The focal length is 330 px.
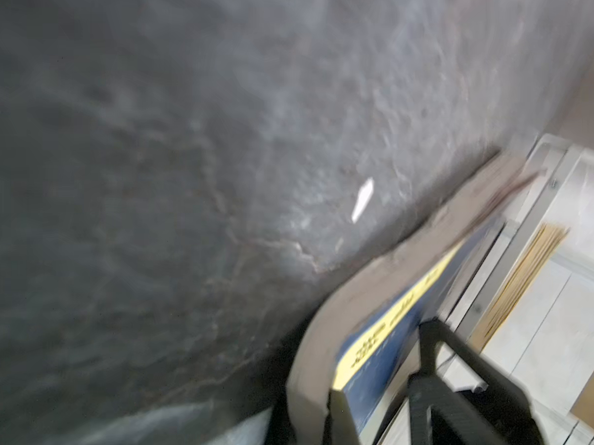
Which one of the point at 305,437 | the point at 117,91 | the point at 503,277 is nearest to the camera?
the point at 117,91

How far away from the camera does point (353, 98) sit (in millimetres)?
58

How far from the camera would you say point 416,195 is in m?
0.109

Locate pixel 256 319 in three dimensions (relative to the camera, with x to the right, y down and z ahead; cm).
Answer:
(-0.8, 1.9, 6.8)

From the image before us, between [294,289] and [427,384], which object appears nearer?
[294,289]

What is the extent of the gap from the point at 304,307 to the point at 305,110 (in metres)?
0.049

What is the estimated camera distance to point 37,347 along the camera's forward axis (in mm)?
37

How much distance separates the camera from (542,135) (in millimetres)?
307

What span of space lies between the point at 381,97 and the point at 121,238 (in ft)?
0.166

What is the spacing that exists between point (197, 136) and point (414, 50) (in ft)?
0.160

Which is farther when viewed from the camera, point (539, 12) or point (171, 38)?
point (539, 12)

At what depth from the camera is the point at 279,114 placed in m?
0.047

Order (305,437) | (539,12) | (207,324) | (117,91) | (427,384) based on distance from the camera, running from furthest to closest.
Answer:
(427,384), (539,12), (305,437), (207,324), (117,91)

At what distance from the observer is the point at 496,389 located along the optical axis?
196 millimetres

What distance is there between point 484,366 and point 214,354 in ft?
0.647

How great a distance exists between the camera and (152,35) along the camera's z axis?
3.1cm

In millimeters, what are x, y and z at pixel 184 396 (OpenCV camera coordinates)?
(-21, 30, 62)

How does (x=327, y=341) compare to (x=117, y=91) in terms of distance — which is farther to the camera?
(x=327, y=341)

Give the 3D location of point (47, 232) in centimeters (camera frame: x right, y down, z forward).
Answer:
(-2.3, 0.1, 3.2)

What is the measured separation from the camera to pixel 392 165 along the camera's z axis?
8.3 cm

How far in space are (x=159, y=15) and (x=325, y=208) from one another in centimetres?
4.4

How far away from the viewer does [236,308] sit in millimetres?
61

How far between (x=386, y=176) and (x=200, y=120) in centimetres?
5.6
